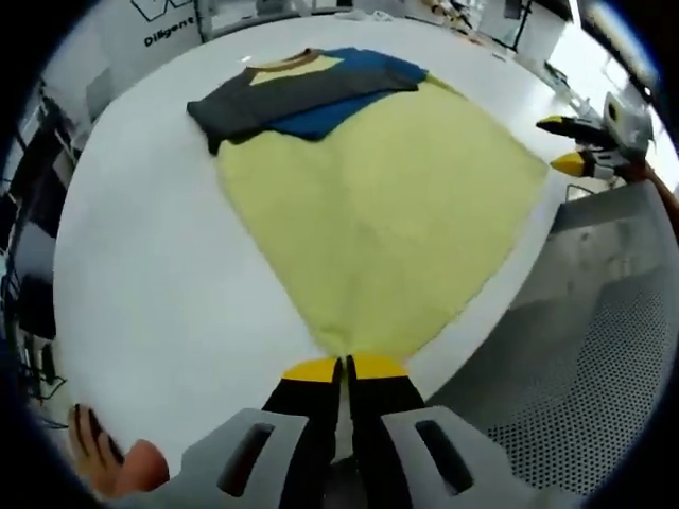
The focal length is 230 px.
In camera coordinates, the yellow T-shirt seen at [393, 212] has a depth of 163 mm.
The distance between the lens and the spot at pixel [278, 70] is 251 mm.
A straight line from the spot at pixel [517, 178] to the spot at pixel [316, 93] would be 256 mm long.
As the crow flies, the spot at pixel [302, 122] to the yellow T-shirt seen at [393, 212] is 130 mm.
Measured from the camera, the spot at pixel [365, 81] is 238 mm away.
